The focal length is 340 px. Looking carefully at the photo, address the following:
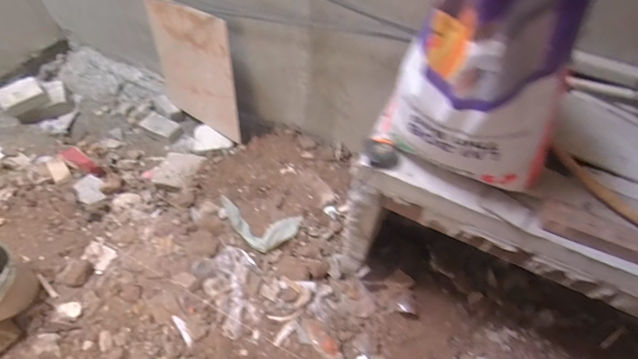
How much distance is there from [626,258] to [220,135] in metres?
1.681

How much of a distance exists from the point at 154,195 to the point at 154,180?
90mm

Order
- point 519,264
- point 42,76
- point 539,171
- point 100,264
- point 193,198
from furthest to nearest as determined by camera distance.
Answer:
point 42,76 > point 193,198 > point 100,264 > point 519,264 > point 539,171

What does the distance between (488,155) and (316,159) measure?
3.630ft

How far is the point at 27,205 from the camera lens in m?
1.498

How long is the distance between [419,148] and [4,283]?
1.414m

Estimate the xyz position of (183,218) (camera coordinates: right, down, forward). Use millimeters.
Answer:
(-626, 179, 1572)

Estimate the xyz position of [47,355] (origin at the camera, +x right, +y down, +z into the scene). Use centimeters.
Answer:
(-92.8, 60.4, 116.3)

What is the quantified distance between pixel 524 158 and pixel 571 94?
1.315 ft

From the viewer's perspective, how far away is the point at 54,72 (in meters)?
2.241

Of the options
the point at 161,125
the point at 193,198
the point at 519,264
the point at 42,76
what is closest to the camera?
the point at 519,264

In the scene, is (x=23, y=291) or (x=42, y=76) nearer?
(x=23, y=291)

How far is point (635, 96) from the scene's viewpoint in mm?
865

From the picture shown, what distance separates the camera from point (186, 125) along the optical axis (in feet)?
6.340

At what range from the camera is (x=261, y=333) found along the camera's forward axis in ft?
4.048

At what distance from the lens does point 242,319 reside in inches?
49.95

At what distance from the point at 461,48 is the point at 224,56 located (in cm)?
114.7

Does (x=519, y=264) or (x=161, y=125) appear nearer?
(x=519, y=264)

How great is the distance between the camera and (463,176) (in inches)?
28.28

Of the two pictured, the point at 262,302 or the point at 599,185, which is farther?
the point at 262,302

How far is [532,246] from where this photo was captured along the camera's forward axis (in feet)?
2.349

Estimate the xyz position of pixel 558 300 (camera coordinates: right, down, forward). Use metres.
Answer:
(0.851, 0.429, 1.209)

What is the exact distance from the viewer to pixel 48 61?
2.211m
